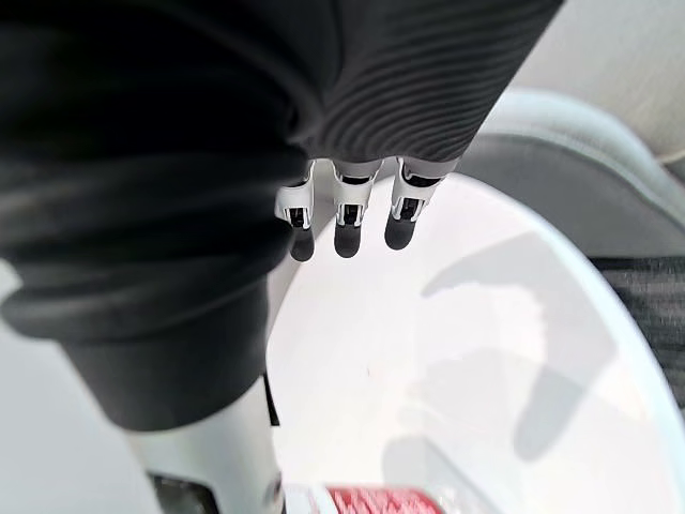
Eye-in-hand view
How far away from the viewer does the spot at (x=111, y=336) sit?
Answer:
About 5.1 cm
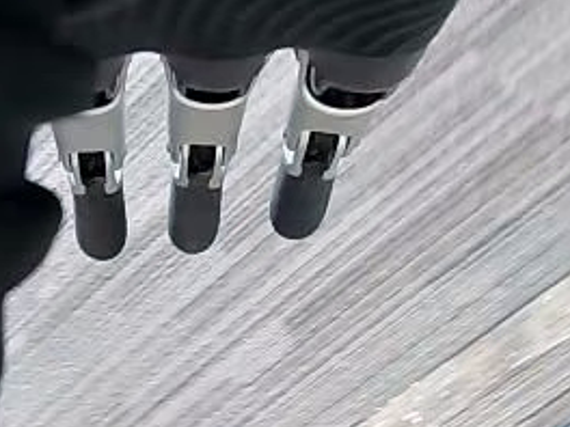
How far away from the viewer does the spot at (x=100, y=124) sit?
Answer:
About 12.8 cm
